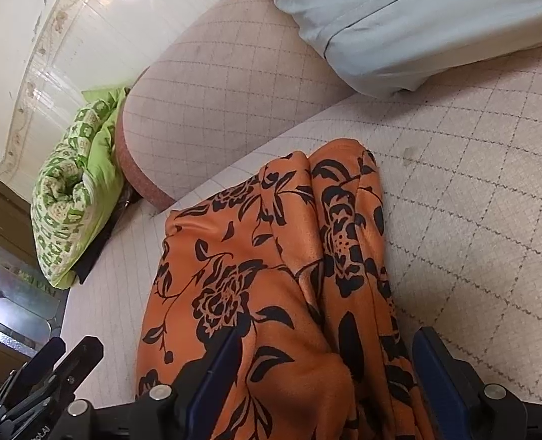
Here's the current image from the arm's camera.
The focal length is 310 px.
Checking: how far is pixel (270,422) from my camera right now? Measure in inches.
4.9

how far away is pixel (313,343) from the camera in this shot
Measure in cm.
12.1

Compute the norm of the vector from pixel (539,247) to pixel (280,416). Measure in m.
0.162

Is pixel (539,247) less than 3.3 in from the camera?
no

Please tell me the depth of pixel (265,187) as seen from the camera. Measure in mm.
236

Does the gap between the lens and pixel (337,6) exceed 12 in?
no

